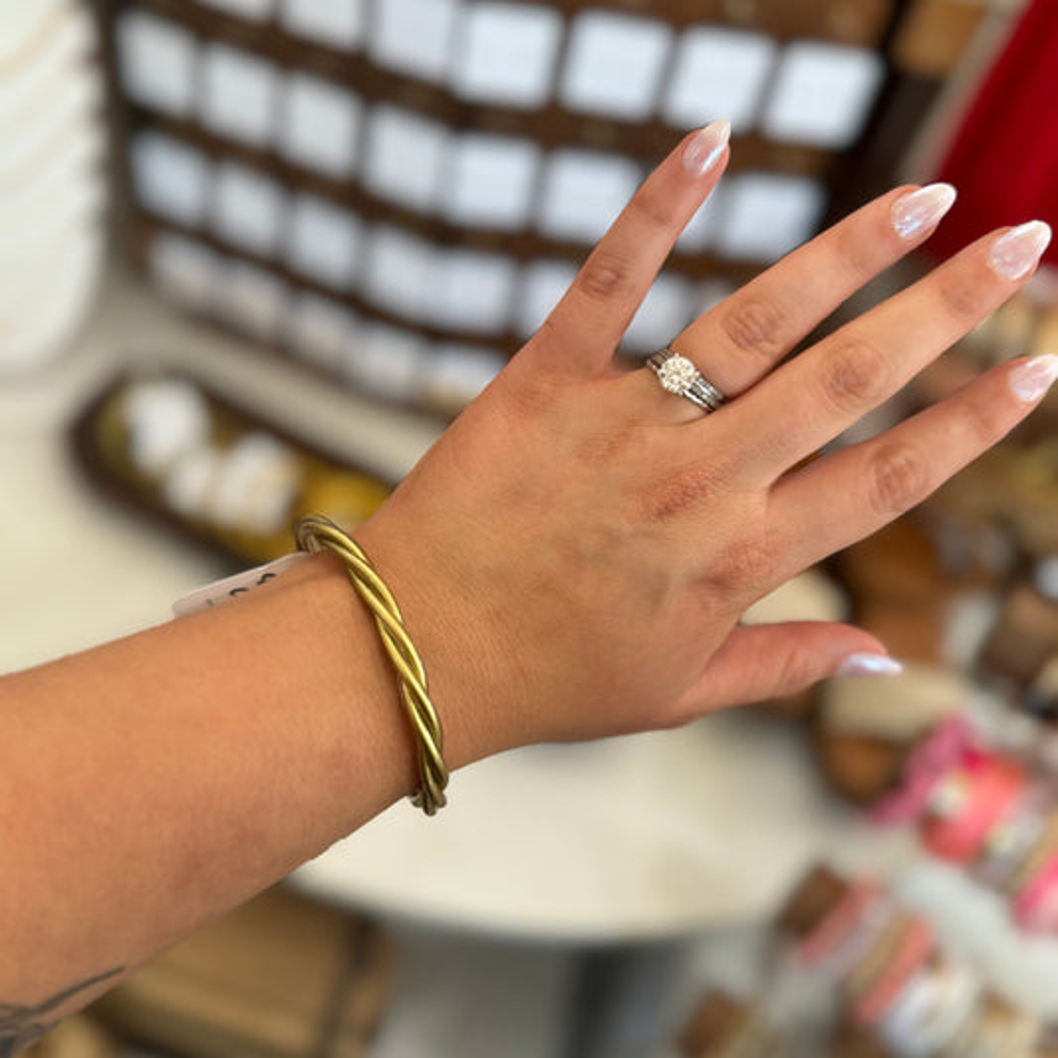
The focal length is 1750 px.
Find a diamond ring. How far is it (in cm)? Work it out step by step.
Pixel: (685, 380)
Edge pixels: (652, 356), (719, 405)
Size in the image = sqrt((719 - 652)^2 + (405 - 356)^2) = 83 px
Real size: about 1.9 cm
Distance from the camera = focal length * real size / size in the image = 1750 * 1.9 / 83 = 40.1 cm
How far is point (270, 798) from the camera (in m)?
0.362
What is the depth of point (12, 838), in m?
0.338
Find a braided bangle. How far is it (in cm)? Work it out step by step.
Pixel: (394, 646)
Edge pixels: (326, 519), (445, 800)
Size in the image = sqrt((445 - 326)^2 + (800 - 519)^2) = 305 px
Real size: about 6.5 cm
Distance from the camera = focal length * real size / size in the image = 1750 * 6.5 / 305 = 37.3 cm
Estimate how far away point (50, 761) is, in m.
0.344
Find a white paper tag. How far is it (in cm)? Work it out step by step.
Pixel: (235, 586)
Edge pixels: (173, 612), (308, 554)
Size in the image = sqrt((308 - 173)^2 + (612 - 554)^2) = 147 px
Real size: about 3.3 cm
Distance from the camera = focal length * real size / size in the image = 1750 * 3.3 / 147 = 39.3 cm
